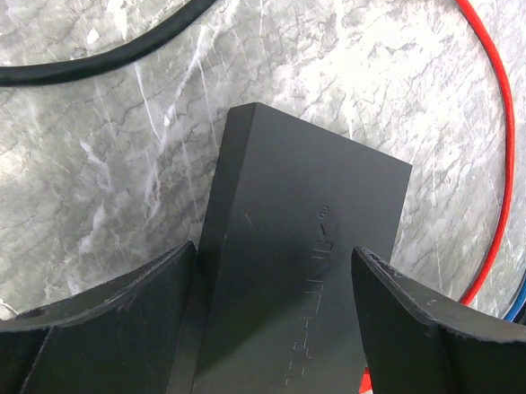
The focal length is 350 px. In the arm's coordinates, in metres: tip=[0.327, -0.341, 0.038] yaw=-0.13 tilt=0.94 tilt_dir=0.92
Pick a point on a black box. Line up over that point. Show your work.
Black box: at (302, 195)
Spot straight below the gripper: (272, 253)
Offset right in the image: about 0.012 m
Offset up in the image: about 0.025 m
Image right, in the arm's axes = (cos(yaw), sin(yaw)) = (cos(-0.13), sin(-0.13)) = (0.992, -0.130)
Image up, in the arm's axes = (-sin(yaw), cos(yaw)) = (0.130, 0.992)
Move = offset right * image right + offset up * image up = 0.012 * (0.992, -0.130) + 0.025 * (0.130, 0.992) = (0.015, 0.023) m
New position = tip + move = (0.327, -0.341) + (0.015, 0.023) = (0.342, -0.318) m
Distance to move = sqrt(0.015^2 + 0.023^2) = 0.027 m
Lined up already (within 0.02 m)? 0.027 >= 0.02, so no
